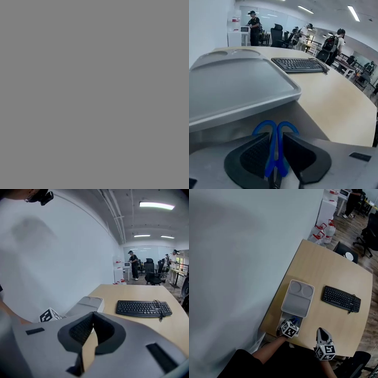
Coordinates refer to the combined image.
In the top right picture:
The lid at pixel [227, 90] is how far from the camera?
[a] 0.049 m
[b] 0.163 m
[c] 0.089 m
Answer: c
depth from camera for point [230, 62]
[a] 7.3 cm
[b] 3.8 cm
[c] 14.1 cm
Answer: c
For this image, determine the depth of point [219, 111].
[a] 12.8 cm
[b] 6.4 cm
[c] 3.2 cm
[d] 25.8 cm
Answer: b
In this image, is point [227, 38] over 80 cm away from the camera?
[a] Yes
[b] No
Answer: a
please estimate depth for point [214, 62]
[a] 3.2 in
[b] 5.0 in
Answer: b
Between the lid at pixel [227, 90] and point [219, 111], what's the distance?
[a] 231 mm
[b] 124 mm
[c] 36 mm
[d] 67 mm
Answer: c
